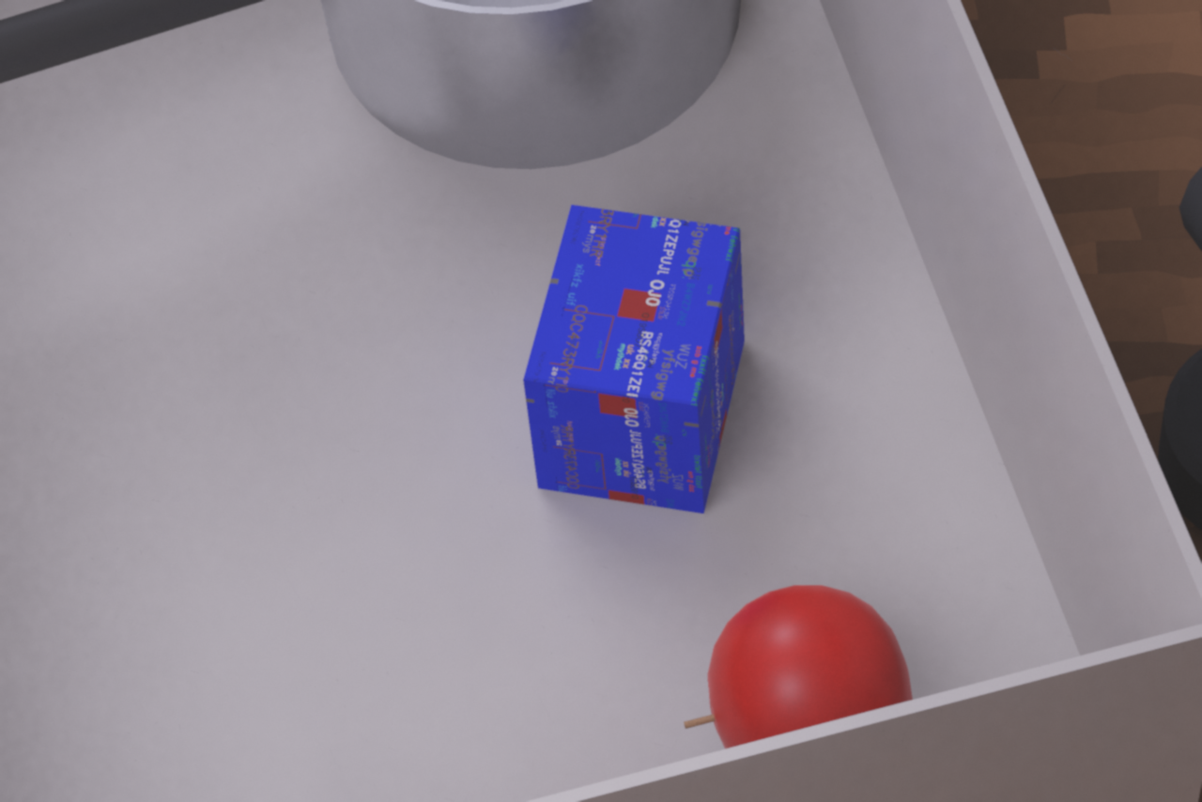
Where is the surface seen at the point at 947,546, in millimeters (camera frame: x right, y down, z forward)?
(123, 52, 1237)

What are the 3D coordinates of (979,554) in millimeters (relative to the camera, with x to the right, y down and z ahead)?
(134, 54, 1234)

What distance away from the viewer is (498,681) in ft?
3.990

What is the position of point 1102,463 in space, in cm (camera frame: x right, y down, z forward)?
(15.9, 2.0, 110.6)

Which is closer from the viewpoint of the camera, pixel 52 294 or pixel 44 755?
pixel 44 755

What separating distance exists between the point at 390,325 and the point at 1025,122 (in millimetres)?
259

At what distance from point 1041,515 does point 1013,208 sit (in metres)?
0.127

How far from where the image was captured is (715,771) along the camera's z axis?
3.308ft

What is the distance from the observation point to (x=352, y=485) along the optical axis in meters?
1.265

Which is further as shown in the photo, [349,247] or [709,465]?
[349,247]

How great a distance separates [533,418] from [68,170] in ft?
0.810

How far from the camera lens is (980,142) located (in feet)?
3.816

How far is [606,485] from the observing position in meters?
1.248

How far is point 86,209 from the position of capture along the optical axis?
1.343 meters

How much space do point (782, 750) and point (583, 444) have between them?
0.243 meters

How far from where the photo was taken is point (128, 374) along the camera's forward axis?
129.9 centimetres

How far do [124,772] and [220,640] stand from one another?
60 mm

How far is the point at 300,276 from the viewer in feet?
4.329

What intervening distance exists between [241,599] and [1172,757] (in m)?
0.348

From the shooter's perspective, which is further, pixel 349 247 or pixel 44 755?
pixel 349 247

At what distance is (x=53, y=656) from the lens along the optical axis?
123.2 centimetres
